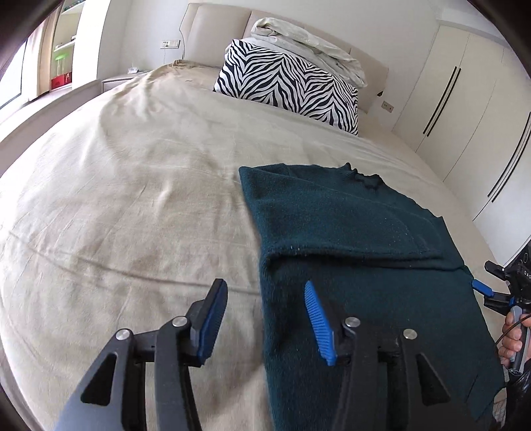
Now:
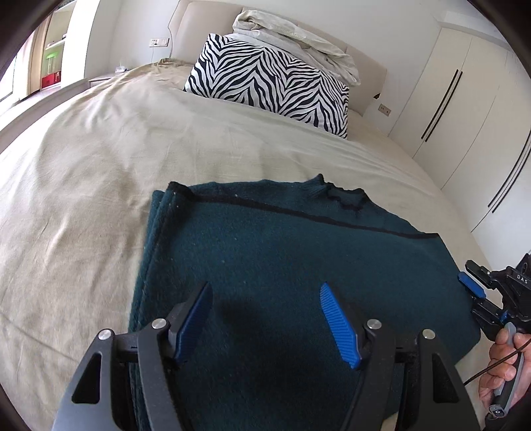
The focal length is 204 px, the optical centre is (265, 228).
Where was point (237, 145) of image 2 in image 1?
[283, 139]
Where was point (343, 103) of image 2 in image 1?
[354, 104]
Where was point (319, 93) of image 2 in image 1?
[333, 95]
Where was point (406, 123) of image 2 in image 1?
[408, 119]
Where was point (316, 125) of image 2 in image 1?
[331, 124]
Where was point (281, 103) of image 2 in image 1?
[302, 105]
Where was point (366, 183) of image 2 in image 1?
[380, 172]
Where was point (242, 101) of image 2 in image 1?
[268, 102]
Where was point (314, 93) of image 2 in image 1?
[329, 96]
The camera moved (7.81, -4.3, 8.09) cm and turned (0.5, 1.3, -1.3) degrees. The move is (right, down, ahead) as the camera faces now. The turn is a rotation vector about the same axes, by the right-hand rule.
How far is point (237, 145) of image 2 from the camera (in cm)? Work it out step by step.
In image 1: (283, 139)
Lens distortion: too large to triangulate
Depth ~ 31.2 cm
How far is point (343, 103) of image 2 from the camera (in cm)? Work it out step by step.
In image 1: (354, 104)
Lens distortion: too large to triangulate
Depth ~ 62.4 cm
